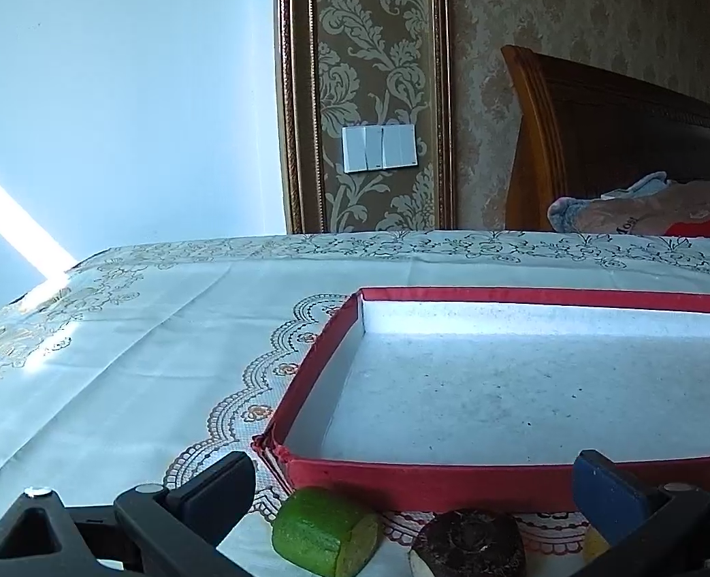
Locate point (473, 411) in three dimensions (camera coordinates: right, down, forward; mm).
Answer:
(65, 68, 272)

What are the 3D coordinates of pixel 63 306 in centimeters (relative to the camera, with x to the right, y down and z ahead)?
(-32.8, 1.3, 50.4)

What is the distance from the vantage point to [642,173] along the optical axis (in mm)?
1464

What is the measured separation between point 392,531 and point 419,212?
950 millimetres

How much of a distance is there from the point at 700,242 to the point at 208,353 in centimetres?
64.2

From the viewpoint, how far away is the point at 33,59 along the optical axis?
668mm

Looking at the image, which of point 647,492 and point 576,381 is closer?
point 647,492

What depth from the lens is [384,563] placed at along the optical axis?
0.584 ft

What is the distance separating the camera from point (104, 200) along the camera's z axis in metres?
0.806

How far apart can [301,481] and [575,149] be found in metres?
1.287

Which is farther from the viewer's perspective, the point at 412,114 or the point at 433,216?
the point at 433,216

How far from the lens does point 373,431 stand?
0.855ft

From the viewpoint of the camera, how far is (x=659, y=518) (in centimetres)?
7.1

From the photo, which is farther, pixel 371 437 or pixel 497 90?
pixel 497 90

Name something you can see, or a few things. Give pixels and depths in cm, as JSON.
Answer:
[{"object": "shallow red tray", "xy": [421, 482], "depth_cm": 18.8}]

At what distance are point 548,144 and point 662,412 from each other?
1.062 meters

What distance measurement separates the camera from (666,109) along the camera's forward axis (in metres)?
1.616

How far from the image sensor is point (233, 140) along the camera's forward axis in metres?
0.876
